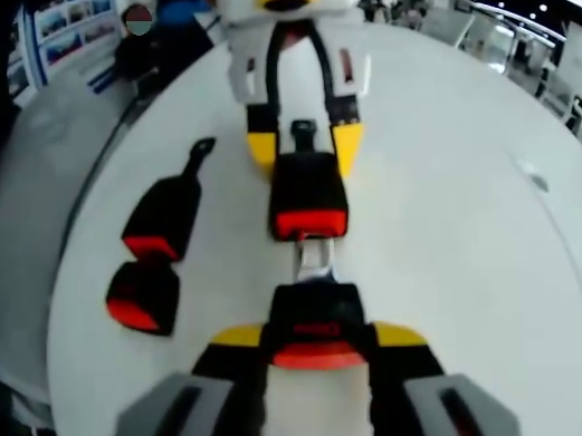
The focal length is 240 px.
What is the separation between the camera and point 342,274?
15.3 centimetres

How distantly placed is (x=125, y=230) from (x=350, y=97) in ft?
0.623

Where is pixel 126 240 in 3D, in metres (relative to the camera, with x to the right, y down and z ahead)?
(-0.123, 0.016, 0.144)

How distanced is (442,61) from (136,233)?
0.873 metres

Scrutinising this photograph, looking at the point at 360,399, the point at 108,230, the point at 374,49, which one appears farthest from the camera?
the point at 374,49

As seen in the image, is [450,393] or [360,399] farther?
[360,399]

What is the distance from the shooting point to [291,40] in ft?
0.455

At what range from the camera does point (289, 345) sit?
102 mm

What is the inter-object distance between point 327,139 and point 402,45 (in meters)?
0.758

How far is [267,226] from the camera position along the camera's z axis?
7.15 inches

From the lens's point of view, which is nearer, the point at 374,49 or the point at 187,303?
the point at 187,303

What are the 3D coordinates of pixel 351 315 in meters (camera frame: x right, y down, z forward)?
(0.030, 0.049, 0.108)

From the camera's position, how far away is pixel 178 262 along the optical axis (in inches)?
6.56

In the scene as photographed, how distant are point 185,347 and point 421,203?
217 mm

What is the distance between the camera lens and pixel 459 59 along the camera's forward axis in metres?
0.590

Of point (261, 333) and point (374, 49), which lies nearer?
point (261, 333)

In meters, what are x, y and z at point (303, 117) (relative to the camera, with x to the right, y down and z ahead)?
(0.014, -0.127, 0.278)

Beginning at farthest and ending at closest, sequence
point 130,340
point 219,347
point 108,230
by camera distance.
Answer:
1. point 108,230
2. point 130,340
3. point 219,347

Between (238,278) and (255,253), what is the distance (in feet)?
0.072

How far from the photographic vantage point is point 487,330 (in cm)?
11.1

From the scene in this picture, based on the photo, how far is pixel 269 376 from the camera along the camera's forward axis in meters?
0.117

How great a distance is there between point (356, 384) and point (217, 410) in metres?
0.097

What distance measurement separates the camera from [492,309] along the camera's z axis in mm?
120
